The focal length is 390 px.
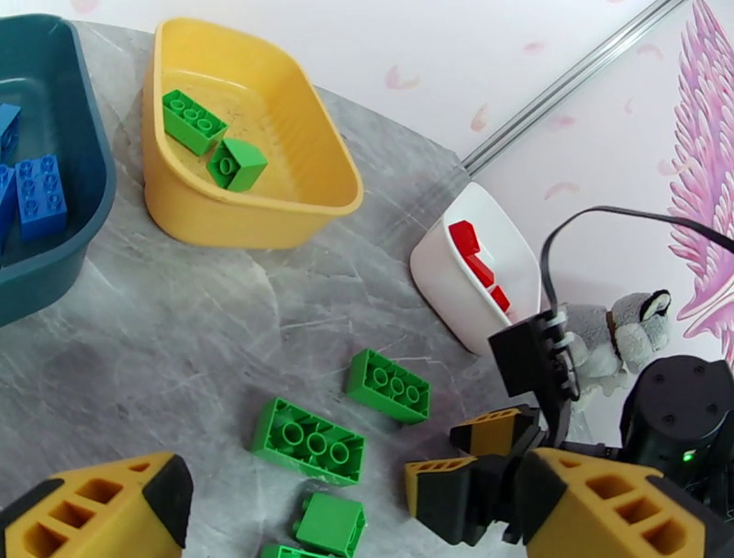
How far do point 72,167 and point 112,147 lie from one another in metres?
0.06

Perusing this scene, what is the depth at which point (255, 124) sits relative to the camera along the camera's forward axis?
1.152ft

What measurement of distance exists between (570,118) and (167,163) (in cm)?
75.0

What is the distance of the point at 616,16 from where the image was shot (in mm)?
455

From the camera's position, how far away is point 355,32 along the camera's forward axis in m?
0.44

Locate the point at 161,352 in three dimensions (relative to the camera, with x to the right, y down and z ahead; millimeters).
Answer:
(-108, 36, 192)

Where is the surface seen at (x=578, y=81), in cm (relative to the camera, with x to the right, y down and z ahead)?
(44.8, -41.5, 58.7)

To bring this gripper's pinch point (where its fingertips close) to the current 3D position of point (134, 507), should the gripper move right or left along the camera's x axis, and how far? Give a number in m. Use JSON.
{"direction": "left", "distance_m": 0.050}

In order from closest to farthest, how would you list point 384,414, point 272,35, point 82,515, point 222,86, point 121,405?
point 82,515 → point 121,405 → point 384,414 → point 222,86 → point 272,35

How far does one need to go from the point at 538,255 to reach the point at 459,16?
46.5 cm

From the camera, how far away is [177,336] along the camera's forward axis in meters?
0.20

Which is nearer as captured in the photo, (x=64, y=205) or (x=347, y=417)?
(x=64, y=205)

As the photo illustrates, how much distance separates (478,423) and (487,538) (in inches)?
4.47

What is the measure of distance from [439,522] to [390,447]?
0.231ft

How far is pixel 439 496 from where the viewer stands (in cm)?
20.9

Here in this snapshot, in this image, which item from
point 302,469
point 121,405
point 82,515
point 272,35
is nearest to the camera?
point 82,515

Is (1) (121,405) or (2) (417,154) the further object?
(2) (417,154)

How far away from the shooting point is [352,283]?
329 mm

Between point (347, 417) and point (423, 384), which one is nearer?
point (347, 417)

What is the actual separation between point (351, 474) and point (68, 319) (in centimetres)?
18.4

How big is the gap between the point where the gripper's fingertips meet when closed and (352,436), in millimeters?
137

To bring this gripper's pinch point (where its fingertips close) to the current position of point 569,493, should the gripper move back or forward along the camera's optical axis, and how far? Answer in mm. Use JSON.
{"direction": "back", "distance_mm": 26}

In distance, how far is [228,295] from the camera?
0.24 metres

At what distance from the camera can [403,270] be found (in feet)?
1.28

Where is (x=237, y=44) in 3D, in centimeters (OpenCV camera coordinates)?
(-12.1, -24.7, 31.8)

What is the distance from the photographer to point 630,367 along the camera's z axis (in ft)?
1.41

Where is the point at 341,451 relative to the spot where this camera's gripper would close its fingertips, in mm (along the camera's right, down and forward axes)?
(-11, 48, 123)
